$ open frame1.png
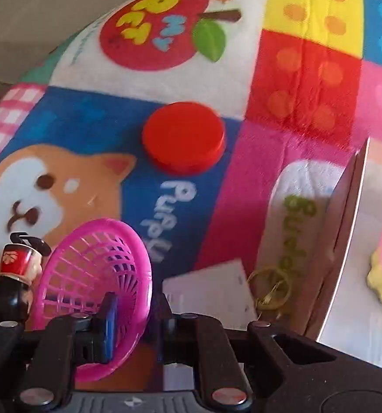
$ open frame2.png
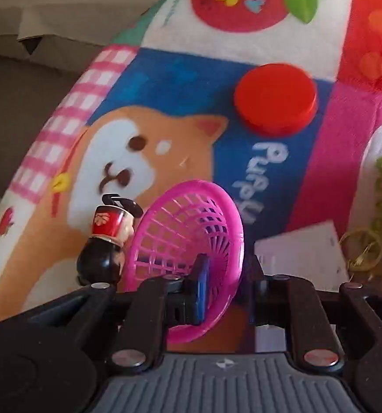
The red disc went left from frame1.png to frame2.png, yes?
No.
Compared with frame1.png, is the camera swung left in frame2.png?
Yes.
